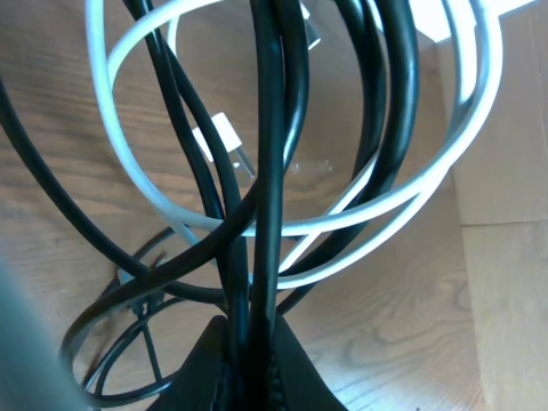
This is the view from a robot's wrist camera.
If I'm looking through this camera, how far away is the surface at (192, 327)?

0.32 m

If I'm looking through this camera, how far away is the surface at (341, 29)?

0.57 m

If I'm looking through this camera, how far away is the surface at (41, 308)?

0.24 m

If I'm looking through this camera, how far away is the surface at (236, 296)?

0.08 m

If I'm looking through this camera, how far away is the surface at (219, 365)?

0.07 m

If I'm looking through this camera, how far away is the surface at (236, 265)?

0.09 m

Is the surface at (193, 354) more than 0.041 m from where the picture was taken?

yes

Distance, the surface at (236, 296) to the surface at (341, 29)?

0.57 m

